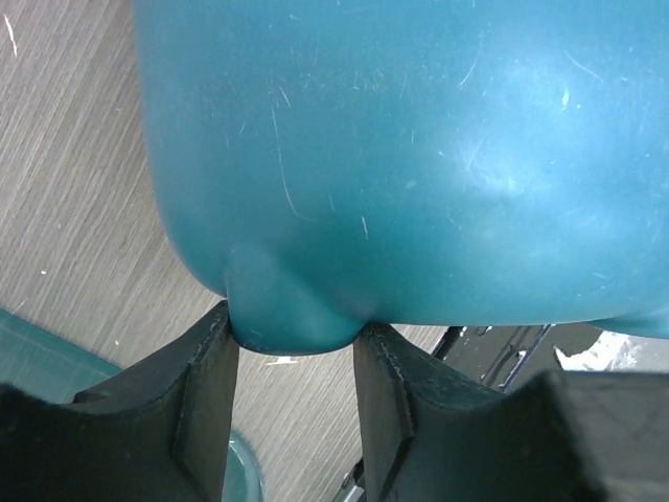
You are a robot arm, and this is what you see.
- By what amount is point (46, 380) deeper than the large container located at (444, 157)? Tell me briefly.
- 0.230 m, approximately.
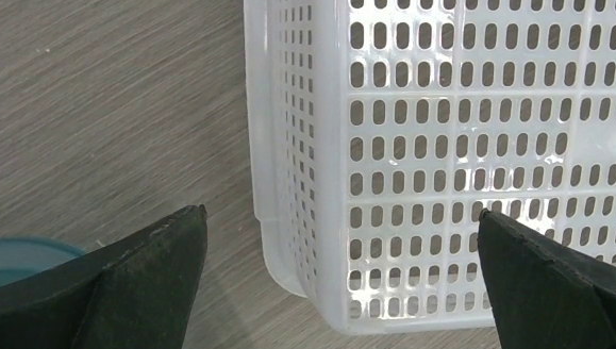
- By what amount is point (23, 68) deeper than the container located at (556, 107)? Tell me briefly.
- 0.127 m, approximately.
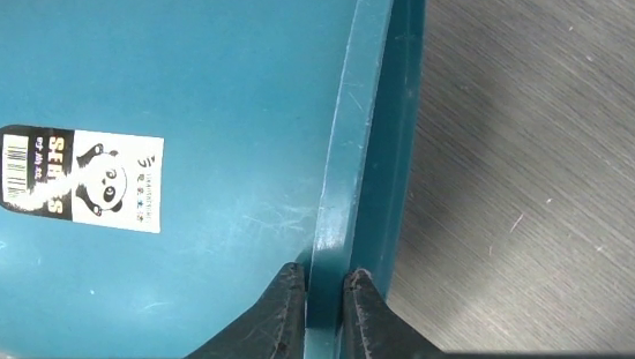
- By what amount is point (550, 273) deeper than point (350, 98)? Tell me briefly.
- 0.190 m, approximately.
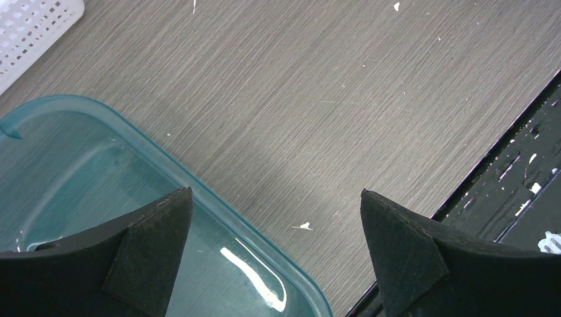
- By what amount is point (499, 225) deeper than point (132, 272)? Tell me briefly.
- 0.226 m, approximately.
